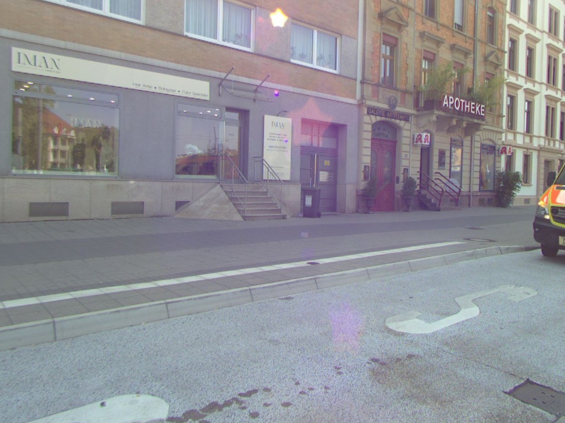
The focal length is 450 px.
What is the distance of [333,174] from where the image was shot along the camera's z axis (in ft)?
61.1

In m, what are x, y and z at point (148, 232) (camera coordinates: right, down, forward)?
(-2.92, 0.44, 9.80)

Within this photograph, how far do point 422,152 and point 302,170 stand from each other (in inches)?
287

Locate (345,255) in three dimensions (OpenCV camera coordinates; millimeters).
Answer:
(1019, 687, 7230)

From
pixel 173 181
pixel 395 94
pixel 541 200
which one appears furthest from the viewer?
pixel 395 94

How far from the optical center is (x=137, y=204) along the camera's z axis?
42.7 feet

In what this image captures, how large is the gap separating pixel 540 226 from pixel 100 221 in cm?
1012

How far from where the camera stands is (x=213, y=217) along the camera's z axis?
1319 cm

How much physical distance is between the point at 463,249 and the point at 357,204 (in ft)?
35.4

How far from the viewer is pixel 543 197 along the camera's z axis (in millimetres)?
8423

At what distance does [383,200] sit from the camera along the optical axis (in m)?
20.1

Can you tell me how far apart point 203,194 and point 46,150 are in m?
9.67

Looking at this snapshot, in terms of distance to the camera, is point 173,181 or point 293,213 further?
point 293,213

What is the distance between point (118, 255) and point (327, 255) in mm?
3393

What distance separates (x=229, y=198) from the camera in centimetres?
1375

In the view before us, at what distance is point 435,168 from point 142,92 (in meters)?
15.1

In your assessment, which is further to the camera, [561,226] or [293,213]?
[293,213]

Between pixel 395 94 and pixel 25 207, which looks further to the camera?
pixel 395 94

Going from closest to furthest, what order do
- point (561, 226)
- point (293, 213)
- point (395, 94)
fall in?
point (561, 226) < point (293, 213) < point (395, 94)

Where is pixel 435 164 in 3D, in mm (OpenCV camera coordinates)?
(7742, -2311, 22200)

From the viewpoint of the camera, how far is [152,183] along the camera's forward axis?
13.2m

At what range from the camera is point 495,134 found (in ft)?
84.2

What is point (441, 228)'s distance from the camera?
42.9ft
